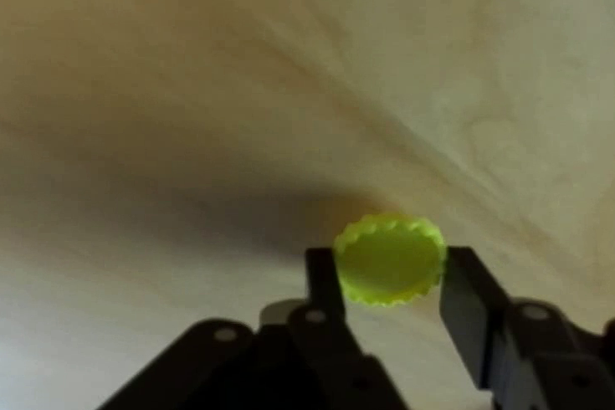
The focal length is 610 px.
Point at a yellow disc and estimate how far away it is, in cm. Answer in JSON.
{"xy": [389, 260], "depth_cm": 15.9}
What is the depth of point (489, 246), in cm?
18.1
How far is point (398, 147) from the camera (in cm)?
15.6
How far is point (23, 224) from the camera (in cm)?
17.2
